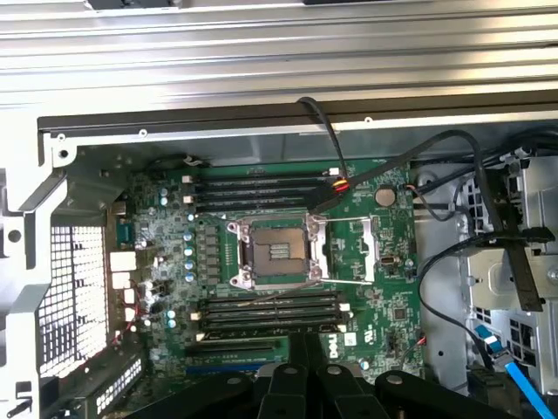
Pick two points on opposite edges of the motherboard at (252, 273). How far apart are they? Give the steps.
Physical span ~ 28.8 cm
Edge pixels: (136, 276), (415, 270)
Apparent span = sqrt((415 - 136)**2 + (276 - 270)**2) = 279 px
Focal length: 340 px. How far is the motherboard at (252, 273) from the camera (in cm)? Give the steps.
Distance from the camera = focal length * physical span / apparent span = 340 * 28.8 / 279 = 35.1 cm
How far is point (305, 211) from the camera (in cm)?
36.0
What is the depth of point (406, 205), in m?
0.36
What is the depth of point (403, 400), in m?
0.09
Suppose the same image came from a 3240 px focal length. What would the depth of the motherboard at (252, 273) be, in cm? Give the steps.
Distance from the camera = focal length * physical span / apparent span = 3240 * 28.8 / 279 = 334.5 cm
